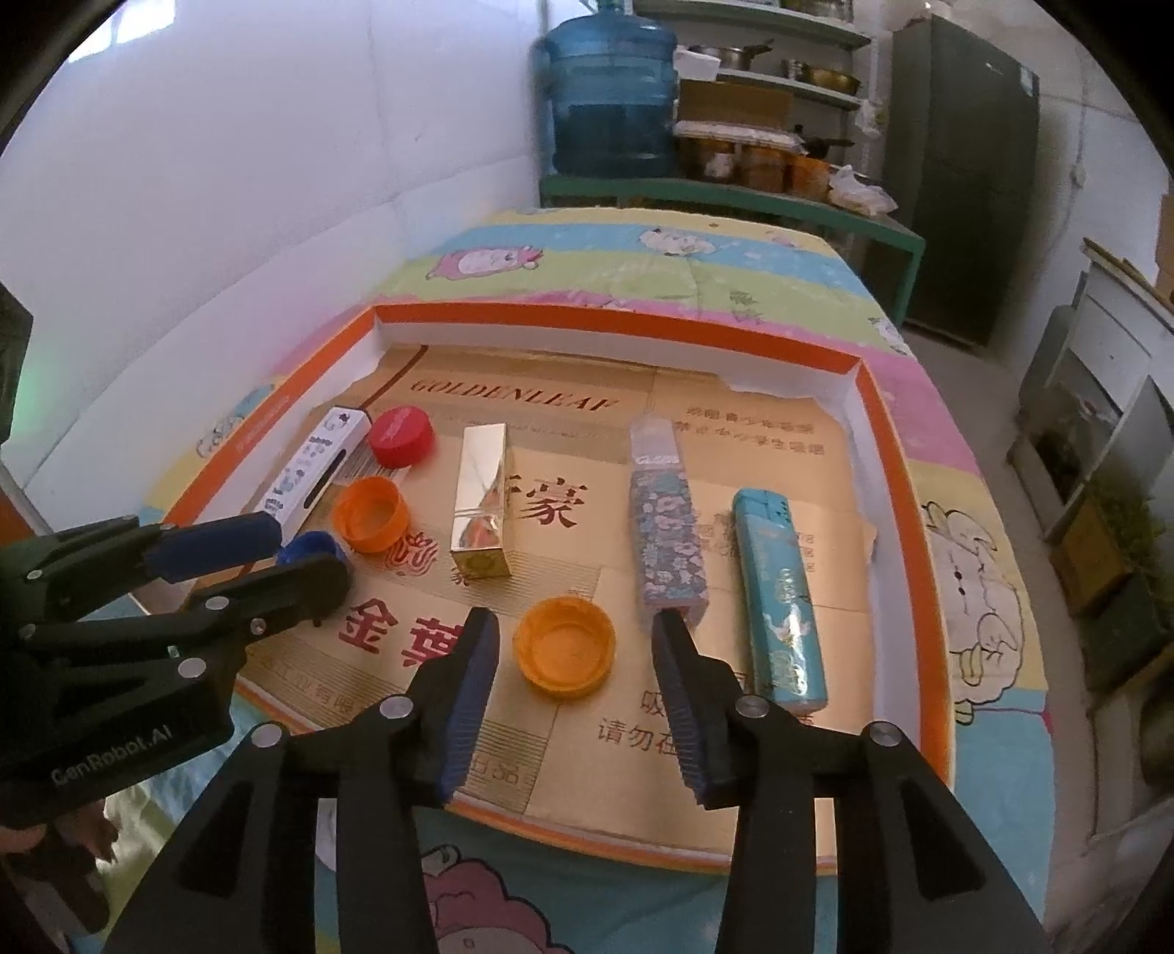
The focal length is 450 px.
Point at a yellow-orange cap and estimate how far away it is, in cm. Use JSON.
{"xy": [563, 646], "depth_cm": 13.3}
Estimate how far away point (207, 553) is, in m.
0.117
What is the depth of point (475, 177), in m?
0.529
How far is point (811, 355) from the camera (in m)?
0.206
